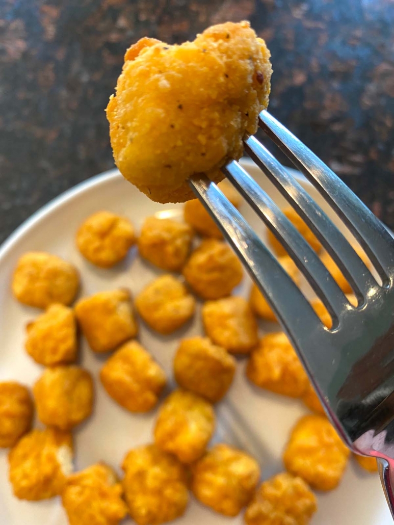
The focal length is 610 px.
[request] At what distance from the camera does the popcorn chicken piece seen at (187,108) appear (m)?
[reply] 0.118 meters from the camera.
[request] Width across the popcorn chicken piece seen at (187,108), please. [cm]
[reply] 3.7 centimeters or so.
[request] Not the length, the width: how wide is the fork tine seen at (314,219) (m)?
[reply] 0.004 meters wide.
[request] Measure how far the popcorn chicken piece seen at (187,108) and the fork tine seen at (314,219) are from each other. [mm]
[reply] 35 millimeters or so.
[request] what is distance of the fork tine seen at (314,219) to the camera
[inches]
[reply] The fork tine seen at (314,219) sits about 5.0 inches away.
